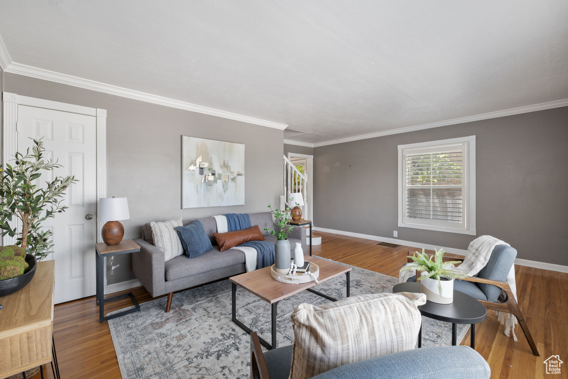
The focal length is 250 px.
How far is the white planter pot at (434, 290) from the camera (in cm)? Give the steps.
Edges: (420, 287), (453, 287)
Physical size ≈ 19.6 cm
Size in the image = 453 − 420 = 33 px
Distance = focal length × physical size ÷ size in the image = 250 × 19.6 ÷ 33 = 148.5 cm
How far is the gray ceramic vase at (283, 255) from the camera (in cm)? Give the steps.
Edges: (284, 239), (285, 274)
Physical size ≈ 32.9 cm
Size in the image = √((285 − 284)² + (274 − 239)²) = 35 px
Distance = focal length × physical size ÷ size in the image = 250 × 32.9 ÷ 35 = 235.0 cm
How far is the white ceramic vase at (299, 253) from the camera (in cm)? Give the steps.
Edges: (297, 242), (299, 267)
Physical size ≈ 23.8 cm
Size in the image = √((299 − 297)² + (267 − 242)²) = 25 px
Distance = focal length × physical size ÷ size in the image = 250 × 23.8 ÷ 25 = 238.0 cm
